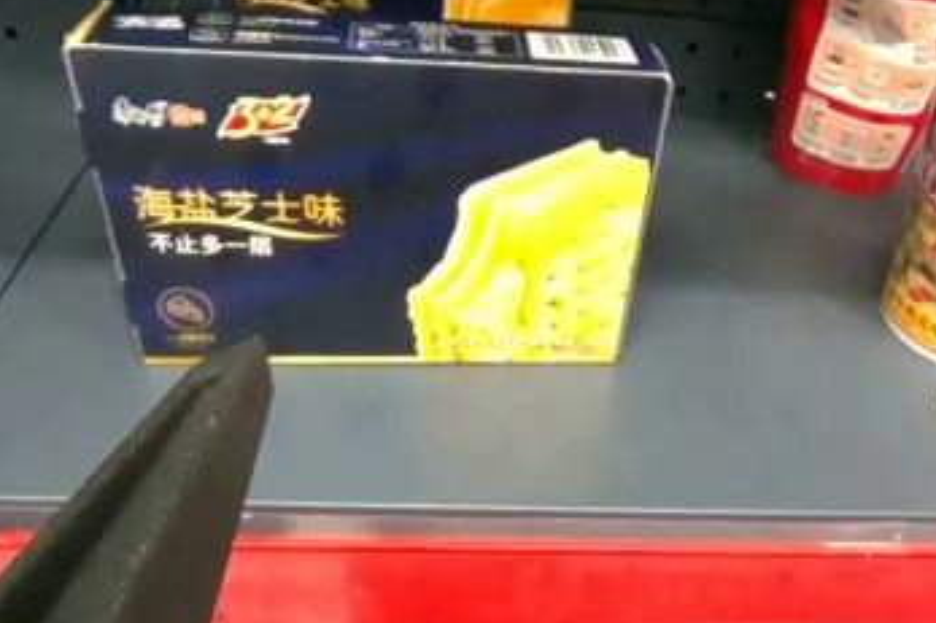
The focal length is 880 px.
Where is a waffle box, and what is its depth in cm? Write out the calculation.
Location: (378, 179)
Opposite edges: (97, 182), (647, 208)
Size in pixels = sqrt((647 - 97)^2 + (208 - 182)^2) = 551 px
True size ≈ 15.6 cm
Distance from the camera = focal length * true size / size in pixels = 880 * 15.6 / 551 = 24.9 cm
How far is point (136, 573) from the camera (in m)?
0.084
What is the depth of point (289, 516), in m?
0.244
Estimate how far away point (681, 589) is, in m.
0.258
